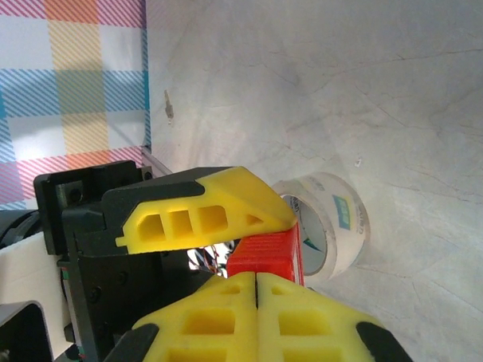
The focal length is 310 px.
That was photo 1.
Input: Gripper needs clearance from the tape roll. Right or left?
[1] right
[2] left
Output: 2
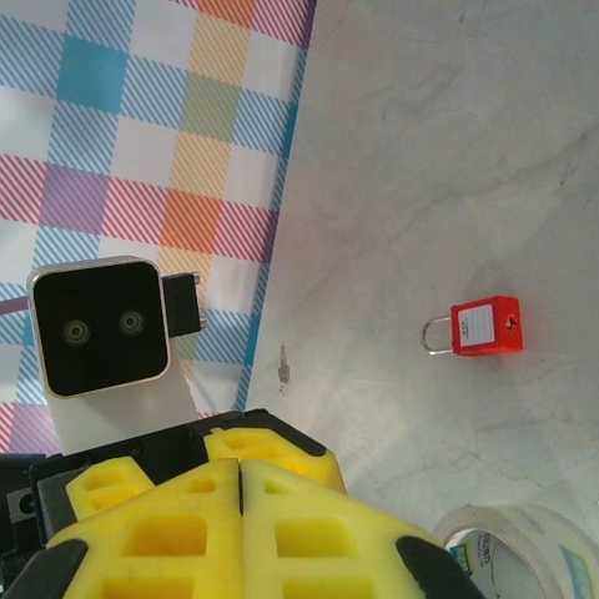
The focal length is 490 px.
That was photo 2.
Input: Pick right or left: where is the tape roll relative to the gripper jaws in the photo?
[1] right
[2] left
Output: 1
